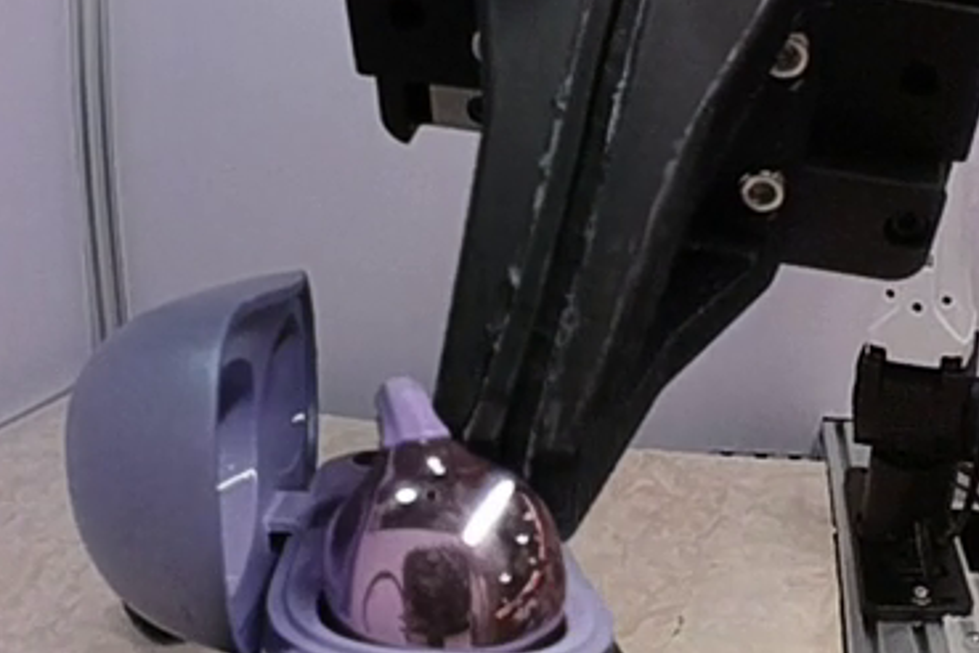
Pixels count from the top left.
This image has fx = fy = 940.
**Quick one: is the shiny silvery earbud under 4 centimetres wide?**
yep

**What's the 3D distance the lid at x=189, y=431 to the shiny silvery earbud at x=444, y=558?**
about 1.9 centimetres

